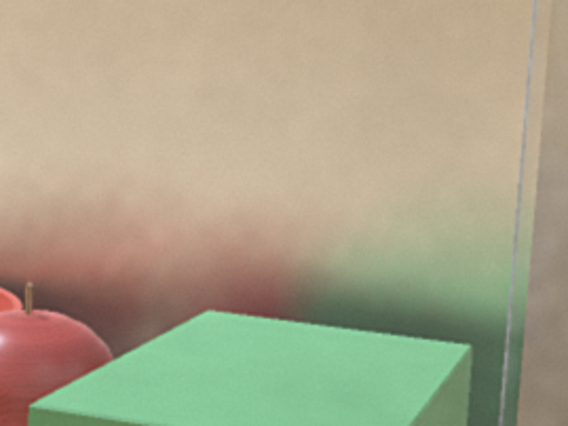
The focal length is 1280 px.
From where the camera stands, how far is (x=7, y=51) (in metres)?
0.552

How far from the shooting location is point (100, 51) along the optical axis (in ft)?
1.744

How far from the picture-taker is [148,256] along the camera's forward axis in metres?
0.531

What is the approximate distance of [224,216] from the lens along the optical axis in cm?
51.4

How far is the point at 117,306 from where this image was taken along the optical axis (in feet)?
1.774

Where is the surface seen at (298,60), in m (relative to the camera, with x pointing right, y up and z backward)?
(0.006, 0.059, -0.492)

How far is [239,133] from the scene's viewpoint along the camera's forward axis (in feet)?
1.663

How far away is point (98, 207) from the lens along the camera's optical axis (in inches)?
21.25

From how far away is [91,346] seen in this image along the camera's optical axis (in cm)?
44.1

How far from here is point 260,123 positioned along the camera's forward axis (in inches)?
19.78
